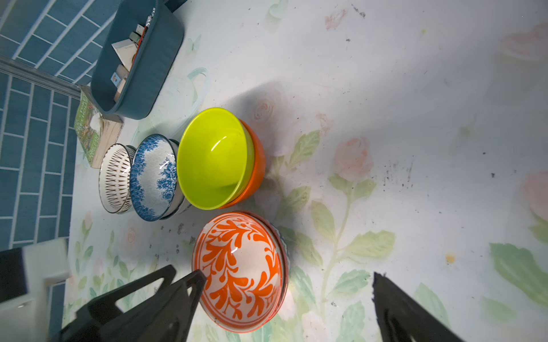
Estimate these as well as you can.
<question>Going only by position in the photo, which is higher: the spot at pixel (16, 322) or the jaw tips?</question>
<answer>the jaw tips</answer>
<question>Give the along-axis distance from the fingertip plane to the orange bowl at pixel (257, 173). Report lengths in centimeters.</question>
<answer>14.6 centimeters</answer>
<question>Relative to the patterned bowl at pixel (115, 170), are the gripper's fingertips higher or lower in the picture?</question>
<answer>lower</answer>
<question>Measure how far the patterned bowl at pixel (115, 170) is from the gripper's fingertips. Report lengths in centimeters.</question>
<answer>42.7 centimeters</answer>
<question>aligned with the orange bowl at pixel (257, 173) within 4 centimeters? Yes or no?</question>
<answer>yes</answer>
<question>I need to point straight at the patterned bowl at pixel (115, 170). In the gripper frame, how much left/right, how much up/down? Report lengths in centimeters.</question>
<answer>left 31.8 centimeters; down 6.9 centimeters</answer>
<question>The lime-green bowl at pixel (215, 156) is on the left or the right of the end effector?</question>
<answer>left</answer>
